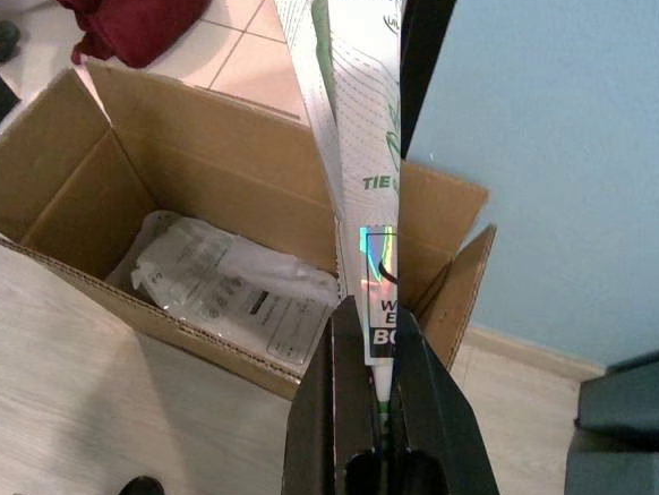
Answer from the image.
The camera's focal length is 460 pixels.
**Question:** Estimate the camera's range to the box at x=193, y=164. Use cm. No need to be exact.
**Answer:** Approx. 54 cm

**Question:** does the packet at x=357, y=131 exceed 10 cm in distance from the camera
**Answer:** No

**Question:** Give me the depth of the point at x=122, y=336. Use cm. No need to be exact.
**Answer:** Approx. 77 cm

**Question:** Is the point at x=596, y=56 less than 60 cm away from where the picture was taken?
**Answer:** Yes

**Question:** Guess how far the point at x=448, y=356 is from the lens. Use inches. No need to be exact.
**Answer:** Approx. 14 in

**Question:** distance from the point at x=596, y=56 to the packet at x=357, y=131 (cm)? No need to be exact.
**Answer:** Approx. 30 cm

